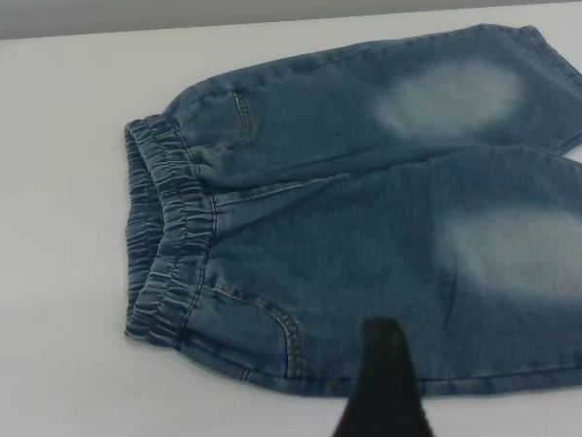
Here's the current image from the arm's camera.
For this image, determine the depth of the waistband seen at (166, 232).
50.1 centimetres.

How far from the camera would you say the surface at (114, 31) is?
75.5 centimetres.

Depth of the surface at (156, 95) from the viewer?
63.3 centimetres.

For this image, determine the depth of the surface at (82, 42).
68.1 centimetres.

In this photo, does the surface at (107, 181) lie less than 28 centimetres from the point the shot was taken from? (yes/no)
No.

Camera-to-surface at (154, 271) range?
47.6 centimetres.

